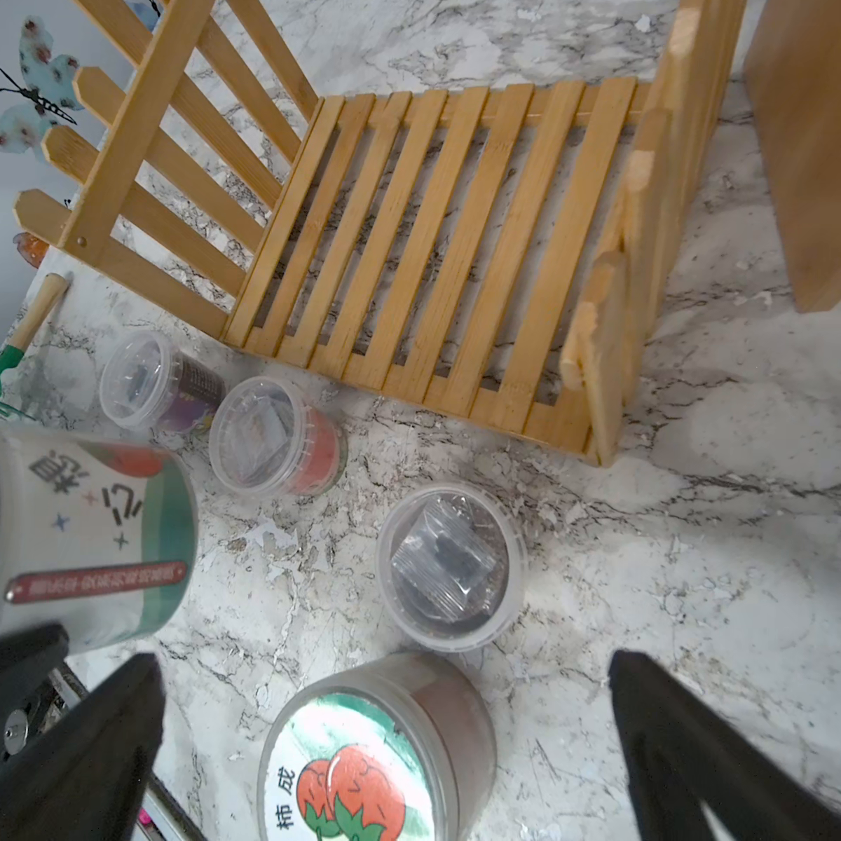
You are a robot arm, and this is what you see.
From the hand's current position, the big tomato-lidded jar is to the left.
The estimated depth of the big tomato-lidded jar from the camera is 14.1 centimeters.
